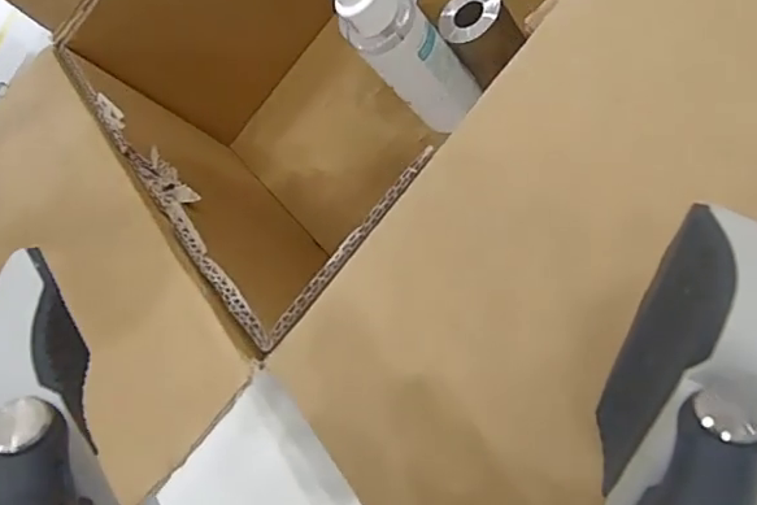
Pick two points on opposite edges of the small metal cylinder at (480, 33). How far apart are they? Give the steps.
Physical size ~ 3.8 cm
Endpoints: (456, 53), (509, 12)
Size in the image = sqrt((509 - 456)**2 + (53 - 12)**2) = 67 px
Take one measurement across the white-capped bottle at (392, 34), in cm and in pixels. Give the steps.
Physical size ~ 3.9 cm
Endpoints: (366, 59), (420, 9)
Size in the image = sqrt((420 - 366)**2 + (59 - 9)**2) = 74 px
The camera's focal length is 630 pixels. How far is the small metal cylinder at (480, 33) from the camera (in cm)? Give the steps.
Distance from the camera = focal length * physical size / size in the image = 630 * 3.8 / 67 = 35.7 cm
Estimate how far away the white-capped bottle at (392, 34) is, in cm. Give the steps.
Distance from the camera = focal length * physical size / size in the image = 630 * 3.9 / 74 = 33.2 cm
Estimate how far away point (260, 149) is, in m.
0.49
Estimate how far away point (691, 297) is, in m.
0.09
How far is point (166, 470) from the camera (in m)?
0.20
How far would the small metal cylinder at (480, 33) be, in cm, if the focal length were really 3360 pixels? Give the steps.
Distance from the camera = focal length * physical size / size in the image = 3360 * 3.8 / 67 = 190.6 cm
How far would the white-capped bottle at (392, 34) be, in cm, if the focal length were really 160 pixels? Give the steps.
Distance from the camera = focal length * physical size / size in the image = 160 * 3.9 / 74 = 8.4 cm
